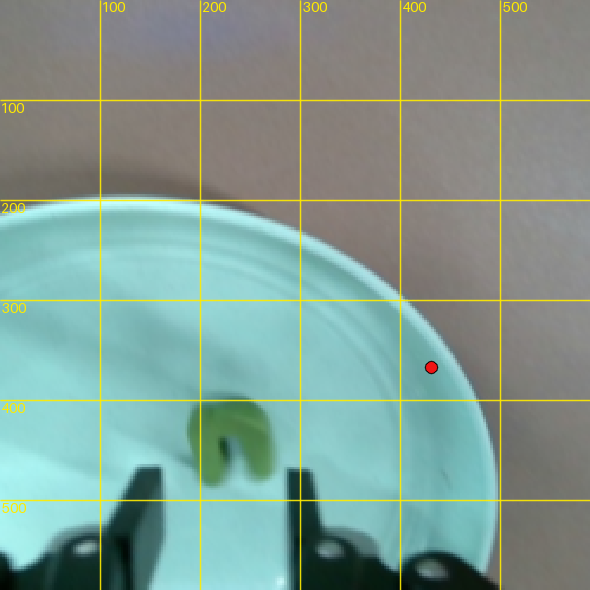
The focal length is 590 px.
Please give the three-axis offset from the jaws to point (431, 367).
Right by 0.054 m; up by 0.041 m; back by 0.005 m
